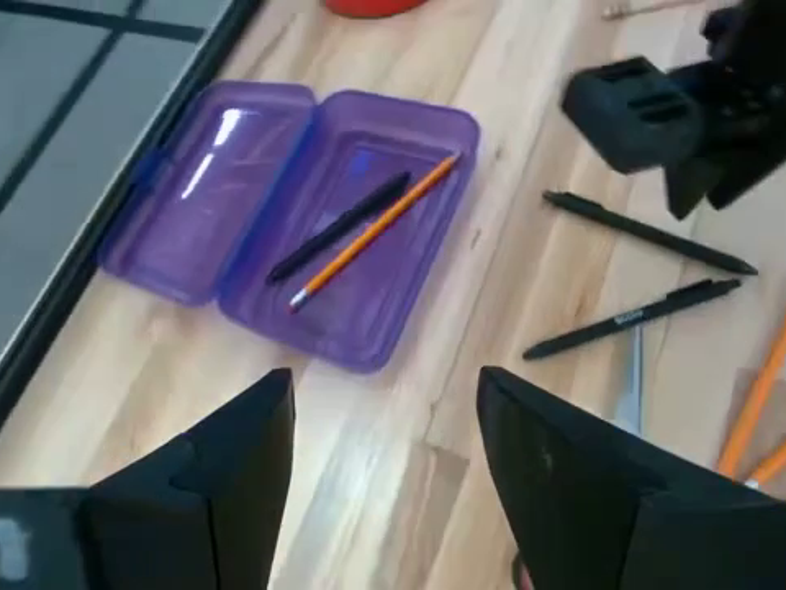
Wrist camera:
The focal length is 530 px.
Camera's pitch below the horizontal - 65 deg
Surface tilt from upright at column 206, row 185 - 88 deg
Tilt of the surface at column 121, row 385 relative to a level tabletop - 0 deg
